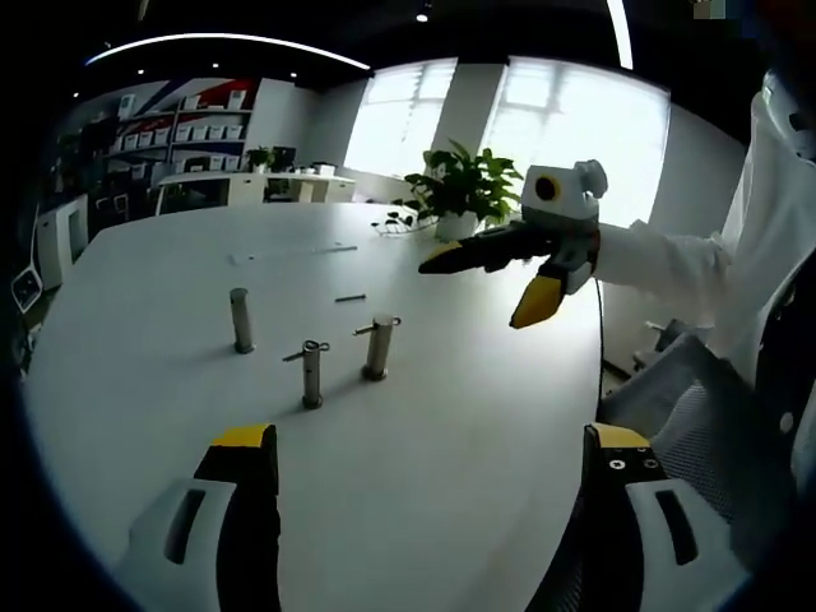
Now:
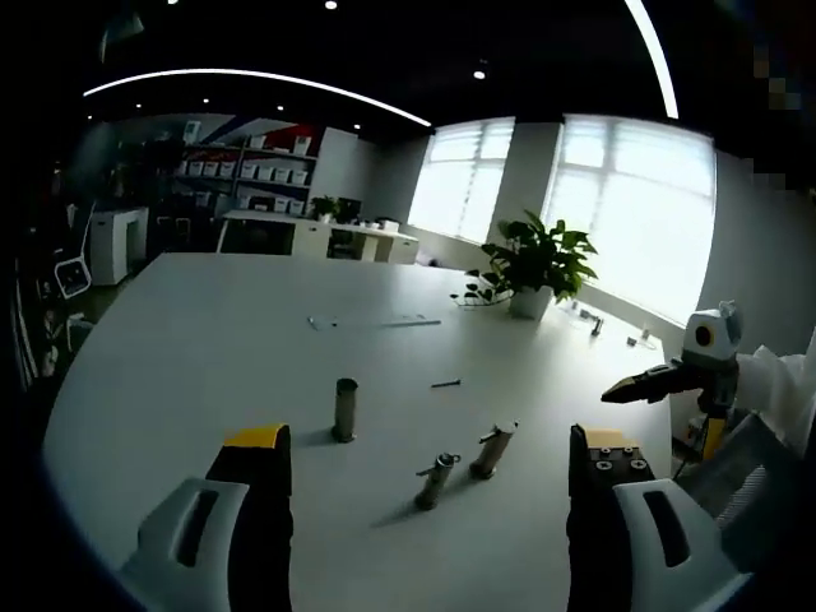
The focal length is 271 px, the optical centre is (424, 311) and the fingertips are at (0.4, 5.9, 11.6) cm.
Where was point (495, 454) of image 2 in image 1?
[381, 352]
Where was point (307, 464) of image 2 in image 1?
[209, 376]
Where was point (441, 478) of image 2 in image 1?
[313, 368]
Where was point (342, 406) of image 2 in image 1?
[236, 314]
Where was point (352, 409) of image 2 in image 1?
[246, 317]
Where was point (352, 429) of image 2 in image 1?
[251, 338]
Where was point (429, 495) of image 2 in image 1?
[311, 392]
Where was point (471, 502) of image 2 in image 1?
[358, 401]
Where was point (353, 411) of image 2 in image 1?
[247, 319]
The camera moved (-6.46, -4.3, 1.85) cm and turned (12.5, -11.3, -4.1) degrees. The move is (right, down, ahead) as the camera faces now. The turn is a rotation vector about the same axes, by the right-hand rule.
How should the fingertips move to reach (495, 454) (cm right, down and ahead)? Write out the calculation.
In image 1: (381, 352)
Lens distortion: too large to triangulate
Depth ≈ 22.0 cm
Right of the camera ≈ 6.5 cm
Down from the camera ≈ 13.3 cm
From the fingertips = (right, down, depth) - fingertips = (6.5, 13.3, 22.0) - (0.4, 5.9, 11.6) = (6.1, 7.4, 10.4) cm
Between the fingers? no
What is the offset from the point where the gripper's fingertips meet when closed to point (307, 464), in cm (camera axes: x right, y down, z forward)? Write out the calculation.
In image 1: (209, 376)
Lens distortion: too large to triangulate
Depth ≈ 19.5 cm
Right of the camera ≈ -10.4 cm
Down from the camera ≈ 13.6 cm
From the fingertips = (right, down, depth) - fingertips = (-10.4, 13.6, 19.5) - (0.4, 5.9, 11.6) = (-10.8, 7.7, 7.9) cm
Between the fingers? no
